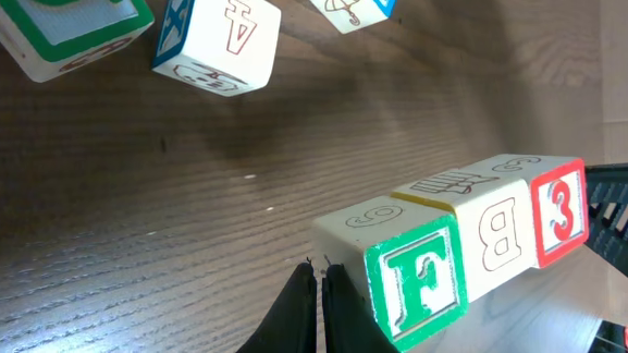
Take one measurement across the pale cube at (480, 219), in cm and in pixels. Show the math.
Actual size ≈ 3.8 cm
Edge pixels: (446, 172), (520, 273)
Size in the image = sqrt((520 - 446)^2 + (273 - 172)^2) = 125 px
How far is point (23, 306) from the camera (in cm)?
10.0
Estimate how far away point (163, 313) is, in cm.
12.7
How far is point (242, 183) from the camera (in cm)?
14.9
